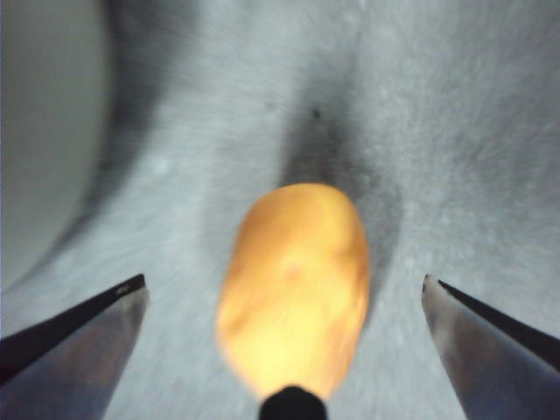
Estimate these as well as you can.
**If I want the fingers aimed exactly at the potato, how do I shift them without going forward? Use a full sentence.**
The end effector points straight at the potato after shifting 0.2 cm right and 1.4 cm down.

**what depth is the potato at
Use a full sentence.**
From the viewpoint of this photo, the potato is 14.5 cm away.

